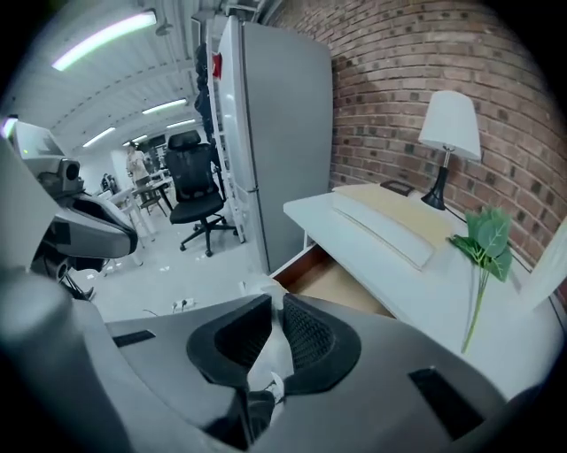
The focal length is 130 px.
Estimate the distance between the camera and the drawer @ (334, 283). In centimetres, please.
About 38.4 cm
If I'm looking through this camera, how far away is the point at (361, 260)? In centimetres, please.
About 17.5 cm
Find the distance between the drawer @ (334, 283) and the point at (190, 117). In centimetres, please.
About 630.2 cm
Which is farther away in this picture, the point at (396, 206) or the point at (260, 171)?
The point at (260, 171)
